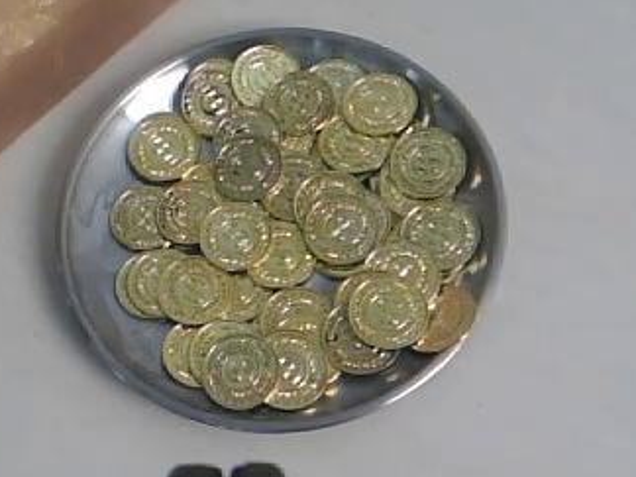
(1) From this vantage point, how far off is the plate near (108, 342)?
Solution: 16.6 inches
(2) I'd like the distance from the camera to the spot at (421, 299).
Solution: 16.6 inches
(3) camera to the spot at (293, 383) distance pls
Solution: 16.1 inches
